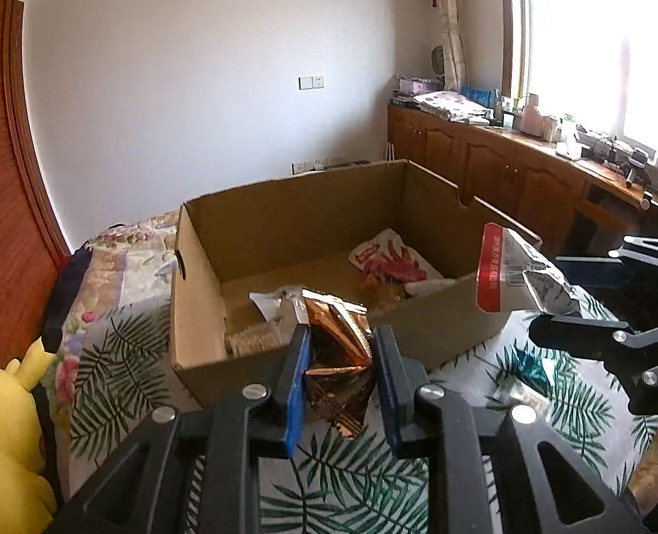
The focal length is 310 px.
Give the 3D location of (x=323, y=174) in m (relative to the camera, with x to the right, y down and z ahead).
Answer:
(-0.008, -0.114, 0.364)

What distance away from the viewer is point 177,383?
0.27 m

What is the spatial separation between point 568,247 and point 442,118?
3.338 feet

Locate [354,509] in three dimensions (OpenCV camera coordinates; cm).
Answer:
(1.6, 18.3, 17.5)

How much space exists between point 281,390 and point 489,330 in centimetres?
26.9

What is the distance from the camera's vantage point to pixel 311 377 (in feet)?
0.33

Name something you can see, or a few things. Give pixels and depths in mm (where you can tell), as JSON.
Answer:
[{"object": "yellow plush toy", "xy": [1, 461]}, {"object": "green palm-leaf printed cover", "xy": [348, 495], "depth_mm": 185}, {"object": "open brown cardboard box", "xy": [198, 273]}, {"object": "crumpled copper-brown foil snack packet", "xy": [335, 348], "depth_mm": 111}]

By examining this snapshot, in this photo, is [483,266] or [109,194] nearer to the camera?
[483,266]

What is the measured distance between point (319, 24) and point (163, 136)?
4.037 ft

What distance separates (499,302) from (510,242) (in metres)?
0.05

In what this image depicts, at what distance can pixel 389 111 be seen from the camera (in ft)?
6.60

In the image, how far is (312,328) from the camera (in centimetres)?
11.7

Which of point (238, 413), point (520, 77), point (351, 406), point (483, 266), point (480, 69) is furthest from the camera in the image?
point (480, 69)

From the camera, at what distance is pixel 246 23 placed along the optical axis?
4.443ft

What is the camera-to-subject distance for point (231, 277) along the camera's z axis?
0.39 metres

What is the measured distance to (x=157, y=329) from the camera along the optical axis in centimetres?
32.8

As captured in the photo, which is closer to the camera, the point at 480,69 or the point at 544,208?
the point at 544,208

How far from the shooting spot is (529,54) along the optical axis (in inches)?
48.17
